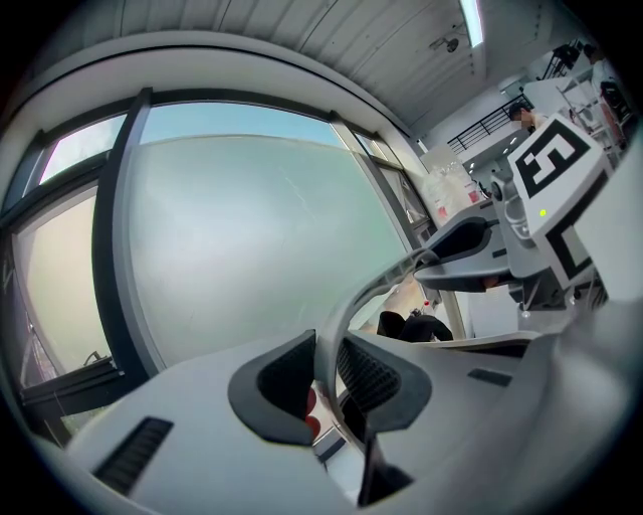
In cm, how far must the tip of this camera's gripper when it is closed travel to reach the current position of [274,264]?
51.4

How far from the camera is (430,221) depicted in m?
1.679

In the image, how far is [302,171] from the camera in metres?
0.837

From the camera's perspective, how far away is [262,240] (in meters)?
0.587

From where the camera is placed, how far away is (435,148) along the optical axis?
1.352 metres

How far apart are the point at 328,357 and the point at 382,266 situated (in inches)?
37.35

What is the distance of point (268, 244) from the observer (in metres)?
0.595

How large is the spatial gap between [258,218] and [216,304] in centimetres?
37.1

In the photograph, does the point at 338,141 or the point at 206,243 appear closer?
the point at 206,243

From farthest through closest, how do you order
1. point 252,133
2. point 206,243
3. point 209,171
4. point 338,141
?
point 338,141, point 252,133, point 209,171, point 206,243

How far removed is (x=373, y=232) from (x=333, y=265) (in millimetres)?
448

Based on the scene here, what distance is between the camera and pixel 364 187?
3.773 ft

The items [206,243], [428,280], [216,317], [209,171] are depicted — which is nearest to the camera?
[428,280]

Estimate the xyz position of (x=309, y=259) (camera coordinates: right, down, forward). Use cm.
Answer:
(-5.7, 1.2, 67.7)

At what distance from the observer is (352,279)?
2.535 ft

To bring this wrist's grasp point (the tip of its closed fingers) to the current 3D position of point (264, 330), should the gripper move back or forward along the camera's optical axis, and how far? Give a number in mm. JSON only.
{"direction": "forward", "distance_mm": 377}

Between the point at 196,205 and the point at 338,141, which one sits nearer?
the point at 196,205

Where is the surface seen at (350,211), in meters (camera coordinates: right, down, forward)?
(0.176, -0.285, 0.942)

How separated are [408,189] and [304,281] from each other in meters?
1.842

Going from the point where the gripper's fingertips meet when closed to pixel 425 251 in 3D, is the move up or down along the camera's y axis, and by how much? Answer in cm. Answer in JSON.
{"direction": "up", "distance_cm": 5.8}

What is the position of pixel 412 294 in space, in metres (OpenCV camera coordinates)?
(0.762, 0.323, 1.162)

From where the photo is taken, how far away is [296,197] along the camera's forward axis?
2.464 ft

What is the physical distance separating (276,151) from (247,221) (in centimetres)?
52.9

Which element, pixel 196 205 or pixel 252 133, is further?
pixel 252 133

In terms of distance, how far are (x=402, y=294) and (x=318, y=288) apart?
2.585 feet

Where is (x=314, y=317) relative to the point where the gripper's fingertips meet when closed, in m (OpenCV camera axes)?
(-0.040, 0.199, 0.491)

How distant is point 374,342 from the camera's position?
0.254 feet
